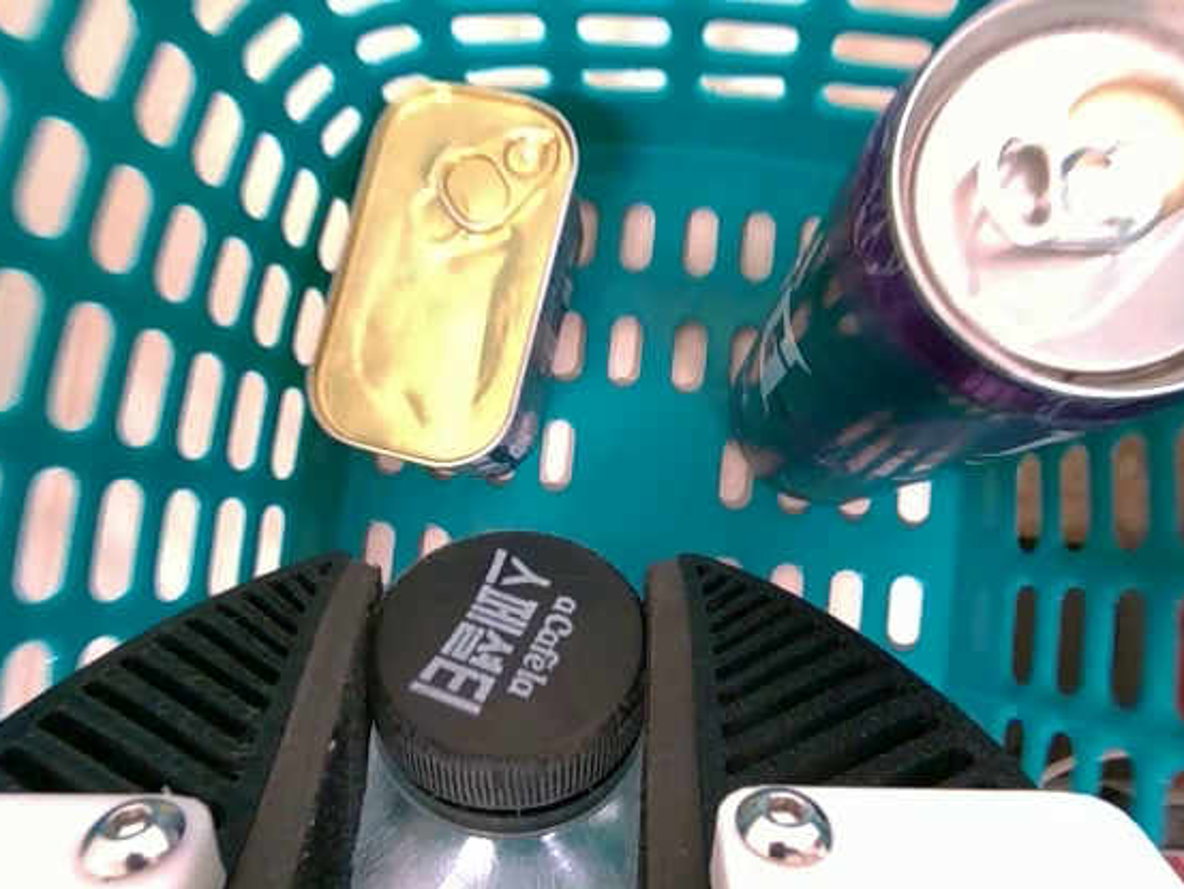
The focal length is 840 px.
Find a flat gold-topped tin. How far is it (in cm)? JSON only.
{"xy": [446, 270], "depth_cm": 22.0}
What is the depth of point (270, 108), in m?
0.21
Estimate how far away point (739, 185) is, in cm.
26.4
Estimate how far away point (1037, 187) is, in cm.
10.5
